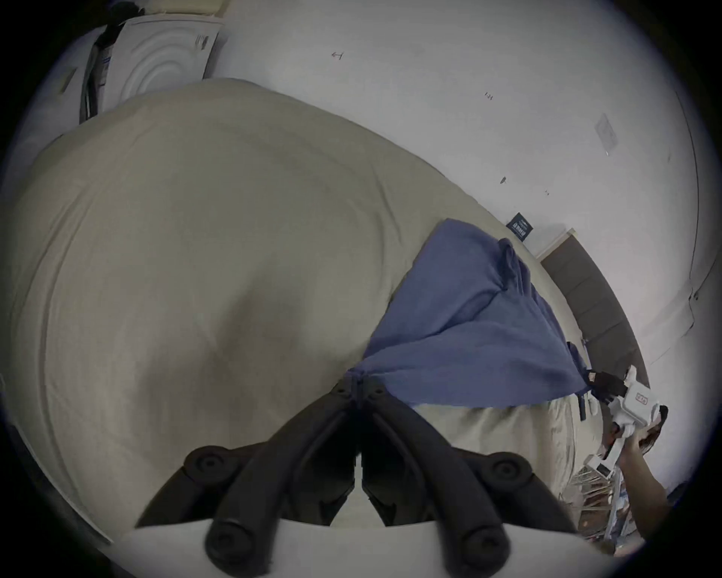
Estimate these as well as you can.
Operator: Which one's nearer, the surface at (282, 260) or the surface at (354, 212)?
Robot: That would be the surface at (282, 260).
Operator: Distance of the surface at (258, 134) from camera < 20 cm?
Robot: no
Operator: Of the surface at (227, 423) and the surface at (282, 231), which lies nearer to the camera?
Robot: The nearer one is the surface at (227, 423).
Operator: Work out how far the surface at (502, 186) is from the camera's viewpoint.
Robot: The camera is 86.5 cm from the surface at (502, 186).
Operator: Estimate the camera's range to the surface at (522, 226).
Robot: I'd estimate 99.9 cm.
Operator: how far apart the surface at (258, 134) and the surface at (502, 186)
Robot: Looks like 112.1 cm.
